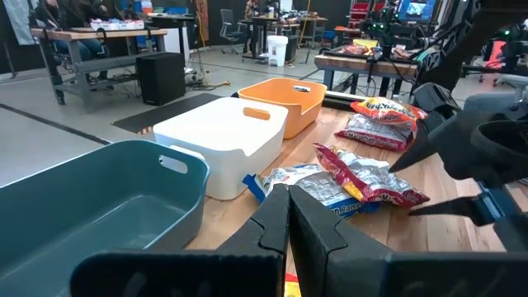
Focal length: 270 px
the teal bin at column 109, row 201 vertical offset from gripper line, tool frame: Down: 4.5 in.
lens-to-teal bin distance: 12.9 in.
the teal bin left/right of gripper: Left.
